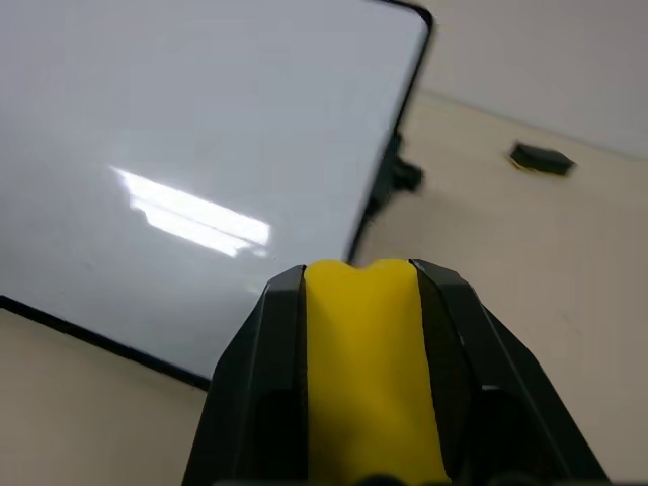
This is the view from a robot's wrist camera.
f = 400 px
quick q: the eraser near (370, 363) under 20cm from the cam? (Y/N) Y
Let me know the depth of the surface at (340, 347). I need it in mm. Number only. 84
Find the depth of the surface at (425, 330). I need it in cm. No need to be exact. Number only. 9
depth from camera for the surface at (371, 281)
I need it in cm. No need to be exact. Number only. 9
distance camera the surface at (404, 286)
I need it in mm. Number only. 94
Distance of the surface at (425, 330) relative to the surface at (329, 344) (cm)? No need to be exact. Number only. 2
